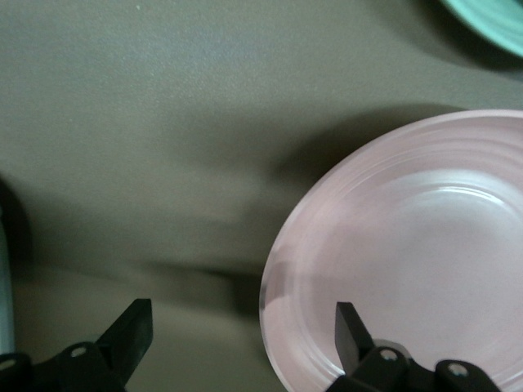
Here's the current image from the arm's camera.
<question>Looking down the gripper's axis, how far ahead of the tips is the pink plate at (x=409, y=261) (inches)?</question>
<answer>Something like 0.6 in.</answer>
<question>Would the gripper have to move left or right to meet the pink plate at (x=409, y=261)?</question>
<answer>It's right for the pink plate at (x=409, y=261).</answer>
